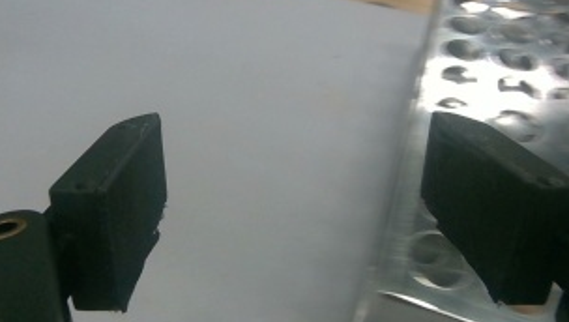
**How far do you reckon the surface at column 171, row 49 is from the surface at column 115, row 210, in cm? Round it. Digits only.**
26

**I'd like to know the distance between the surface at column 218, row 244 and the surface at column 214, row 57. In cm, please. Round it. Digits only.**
16

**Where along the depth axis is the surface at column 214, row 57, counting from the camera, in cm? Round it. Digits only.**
31

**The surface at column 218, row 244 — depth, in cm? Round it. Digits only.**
21

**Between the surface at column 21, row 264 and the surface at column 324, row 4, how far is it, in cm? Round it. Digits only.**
34

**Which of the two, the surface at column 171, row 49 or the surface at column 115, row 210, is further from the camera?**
surface at column 171, row 49

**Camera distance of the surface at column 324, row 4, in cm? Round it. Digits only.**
36

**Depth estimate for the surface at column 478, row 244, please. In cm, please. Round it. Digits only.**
8

